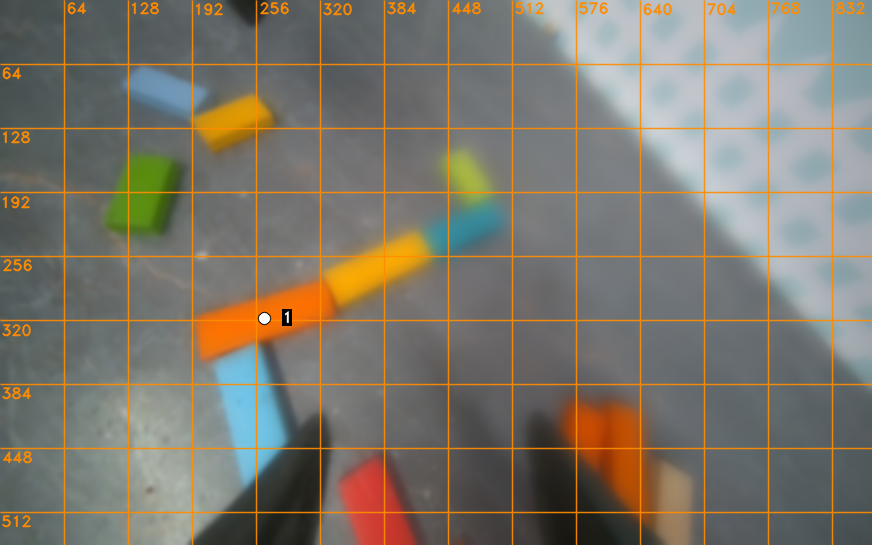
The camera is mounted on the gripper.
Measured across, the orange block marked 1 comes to 3.1 cm.
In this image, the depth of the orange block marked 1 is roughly 22.2 cm.
